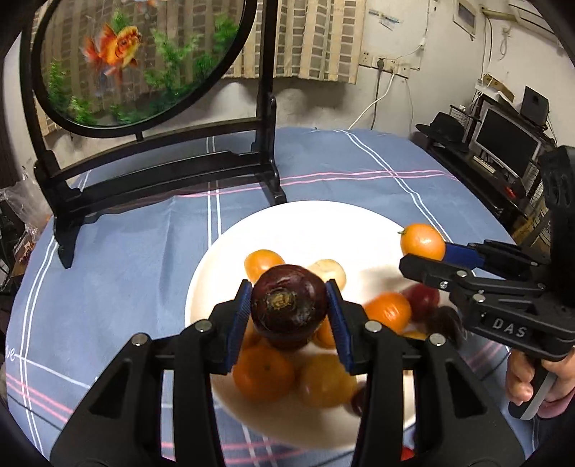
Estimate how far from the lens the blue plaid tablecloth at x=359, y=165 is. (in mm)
372
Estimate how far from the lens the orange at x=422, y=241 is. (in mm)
136
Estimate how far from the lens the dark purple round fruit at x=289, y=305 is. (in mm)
98
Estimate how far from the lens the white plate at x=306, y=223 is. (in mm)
251
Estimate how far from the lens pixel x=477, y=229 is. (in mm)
283
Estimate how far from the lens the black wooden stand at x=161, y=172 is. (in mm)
262
